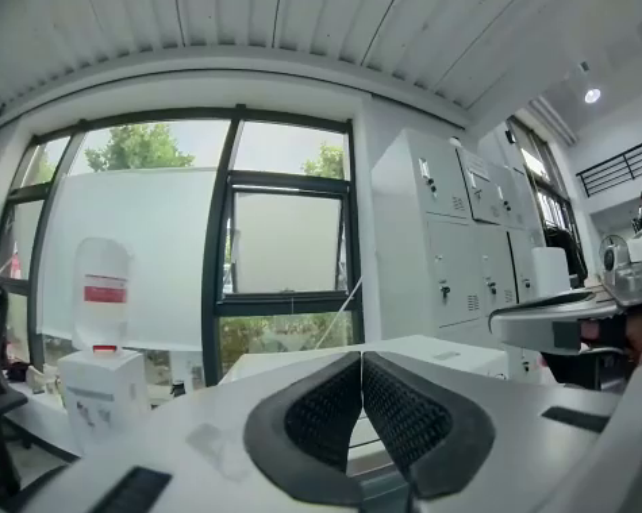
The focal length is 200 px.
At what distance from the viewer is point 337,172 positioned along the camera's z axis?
1548 millimetres

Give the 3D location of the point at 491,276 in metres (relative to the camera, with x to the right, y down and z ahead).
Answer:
(0.762, 0.094, 0.727)

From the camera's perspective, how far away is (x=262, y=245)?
1.423 meters

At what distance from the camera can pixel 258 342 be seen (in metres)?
1.269

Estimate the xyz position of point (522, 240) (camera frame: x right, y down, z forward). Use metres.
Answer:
(1.138, -0.087, 0.825)

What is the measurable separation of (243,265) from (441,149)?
4.529 feet

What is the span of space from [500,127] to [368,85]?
217.8cm

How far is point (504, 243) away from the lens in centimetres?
78.6

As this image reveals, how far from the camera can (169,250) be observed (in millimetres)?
1202

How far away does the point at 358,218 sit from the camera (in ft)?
4.560

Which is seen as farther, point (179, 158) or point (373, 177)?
point (179, 158)

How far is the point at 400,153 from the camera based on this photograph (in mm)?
843

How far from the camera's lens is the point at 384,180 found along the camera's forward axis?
1013 millimetres

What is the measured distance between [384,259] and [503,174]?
37.97 inches

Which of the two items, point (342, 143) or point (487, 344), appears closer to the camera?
point (487, 344)

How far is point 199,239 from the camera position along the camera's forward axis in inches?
49.19

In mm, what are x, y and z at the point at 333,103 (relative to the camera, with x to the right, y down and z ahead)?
(58, -1242, 1424)

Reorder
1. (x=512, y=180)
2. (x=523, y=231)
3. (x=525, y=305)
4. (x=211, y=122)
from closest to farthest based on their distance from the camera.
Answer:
(x=525, y=305) < (x=523, y=231) < (x=512, y=180) < (x=211, y=122)

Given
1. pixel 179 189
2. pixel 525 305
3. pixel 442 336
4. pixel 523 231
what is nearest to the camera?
pixel 525 305

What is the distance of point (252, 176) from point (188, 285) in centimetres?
81.4

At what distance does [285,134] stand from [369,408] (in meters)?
1.836

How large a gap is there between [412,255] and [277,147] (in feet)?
4.378

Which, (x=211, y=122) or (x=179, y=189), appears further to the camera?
(x=211, y=122)
